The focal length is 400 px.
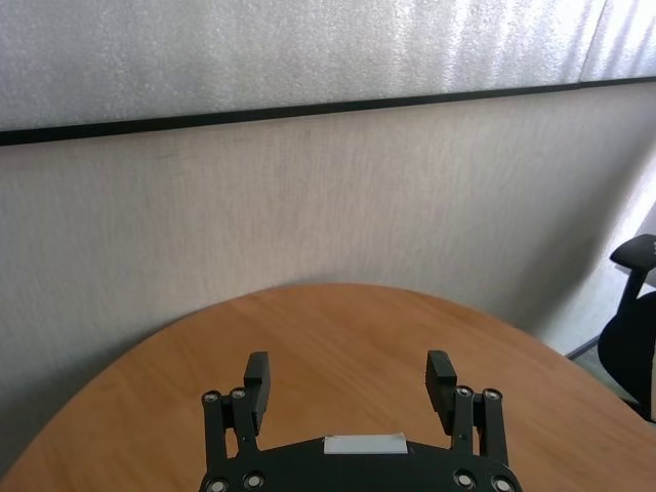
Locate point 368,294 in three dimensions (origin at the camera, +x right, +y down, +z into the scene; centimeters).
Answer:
(6.3, 6.2, 55.9)

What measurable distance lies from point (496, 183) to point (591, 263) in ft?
2.240

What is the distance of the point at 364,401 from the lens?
1.343 ft

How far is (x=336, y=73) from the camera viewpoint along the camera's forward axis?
44.1 cm

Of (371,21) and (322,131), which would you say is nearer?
(371,21)

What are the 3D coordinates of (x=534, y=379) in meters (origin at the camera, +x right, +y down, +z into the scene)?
(0.232, 0.142, 0.438)

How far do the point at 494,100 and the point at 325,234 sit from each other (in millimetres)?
341

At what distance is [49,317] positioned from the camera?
42.5 centimetres

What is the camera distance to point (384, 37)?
17.73 inches

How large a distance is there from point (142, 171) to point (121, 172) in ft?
0.066

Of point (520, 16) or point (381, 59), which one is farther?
point (520, 16)

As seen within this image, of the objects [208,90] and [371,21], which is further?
[371,21]

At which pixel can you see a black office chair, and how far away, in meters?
(630, 318), 0.974 meters

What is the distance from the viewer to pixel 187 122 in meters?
0.378

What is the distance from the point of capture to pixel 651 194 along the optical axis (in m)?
1.163

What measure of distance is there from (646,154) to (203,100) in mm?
1133

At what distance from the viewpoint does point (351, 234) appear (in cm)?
60.2

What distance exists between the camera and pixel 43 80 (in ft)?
1.024
